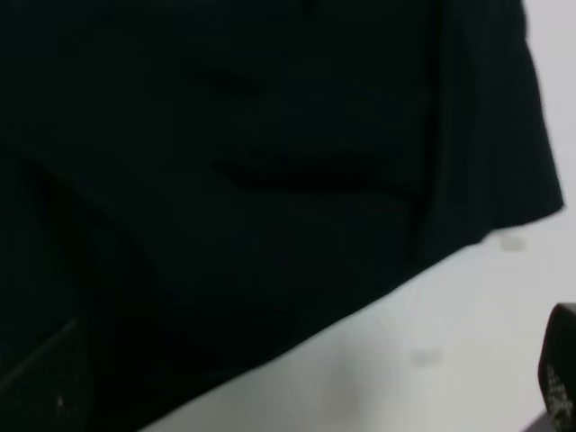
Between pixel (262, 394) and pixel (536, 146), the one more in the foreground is pixel (262, 394).
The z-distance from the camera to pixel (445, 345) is 13 in.
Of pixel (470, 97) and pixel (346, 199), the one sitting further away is pixel (470, 97).
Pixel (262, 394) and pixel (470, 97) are 9 in apart.
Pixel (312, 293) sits 11 in from the camera.
